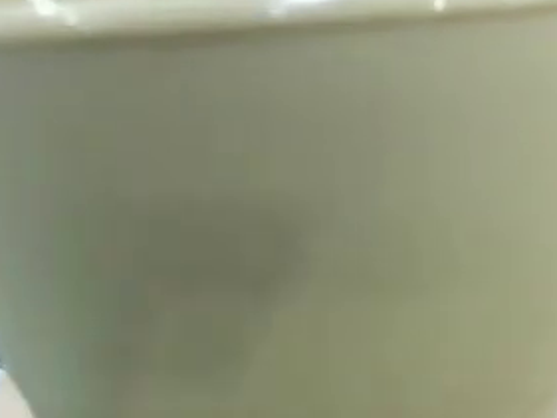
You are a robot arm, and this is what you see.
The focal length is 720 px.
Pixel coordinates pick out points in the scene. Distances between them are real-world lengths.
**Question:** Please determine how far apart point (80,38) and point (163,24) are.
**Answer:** Best guess: 0.6 cm.

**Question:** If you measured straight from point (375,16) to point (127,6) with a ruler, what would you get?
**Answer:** Roughly 1.6 cm.

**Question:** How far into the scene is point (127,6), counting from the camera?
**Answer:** About 4.5 cm from the camera.

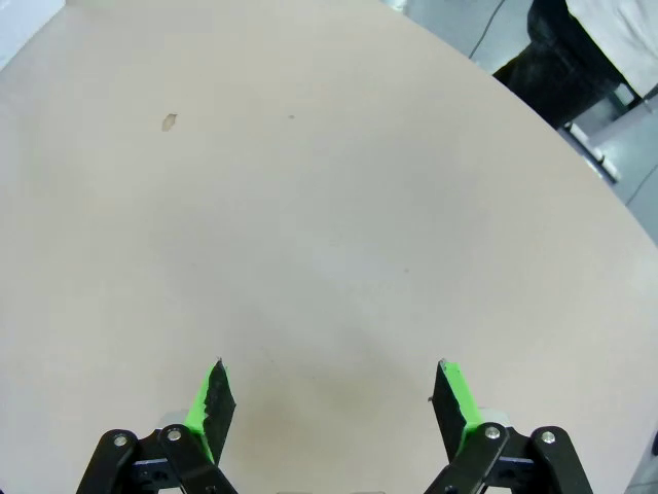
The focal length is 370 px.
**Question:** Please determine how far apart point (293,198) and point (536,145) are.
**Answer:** Best guess: 23.7 cm.

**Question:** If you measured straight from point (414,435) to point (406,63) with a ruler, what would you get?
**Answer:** Roughly 31.1 cm.

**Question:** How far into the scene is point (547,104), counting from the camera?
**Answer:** About 59.1 cm from the camera.

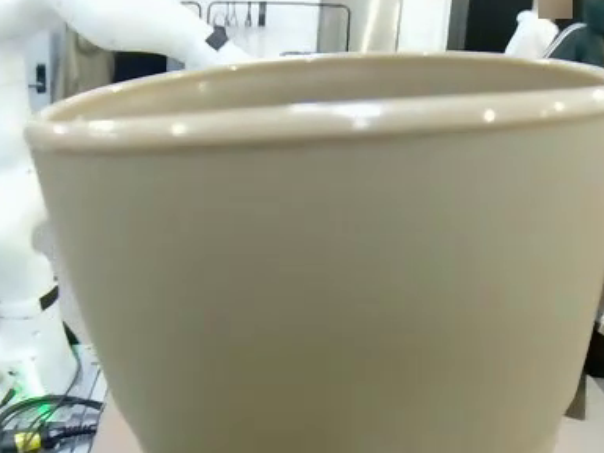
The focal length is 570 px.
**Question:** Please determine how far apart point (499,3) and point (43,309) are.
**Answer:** Best guess: 395.2 cm.

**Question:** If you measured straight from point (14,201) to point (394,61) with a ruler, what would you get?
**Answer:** Roughly 78.0 cm.

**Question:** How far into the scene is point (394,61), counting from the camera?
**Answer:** About 11.1 cm from the camera.

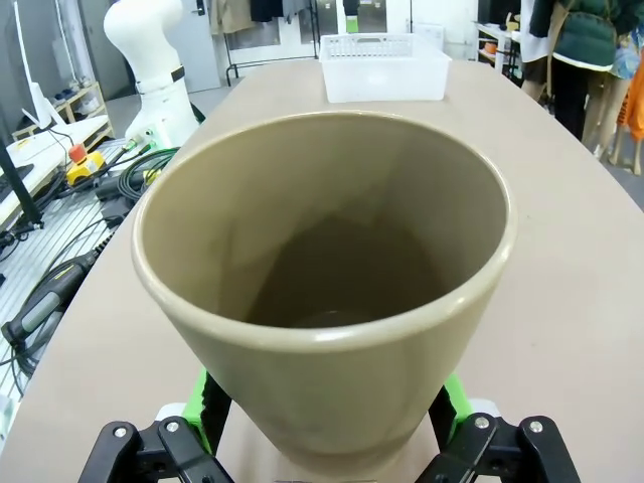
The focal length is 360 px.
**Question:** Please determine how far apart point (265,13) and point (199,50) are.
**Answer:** Best guess: 77.1 cm.

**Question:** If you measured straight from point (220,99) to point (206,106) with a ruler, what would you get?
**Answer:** Roughly 17.0 cm.

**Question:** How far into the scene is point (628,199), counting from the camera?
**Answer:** About 32.4 cm from the camera.

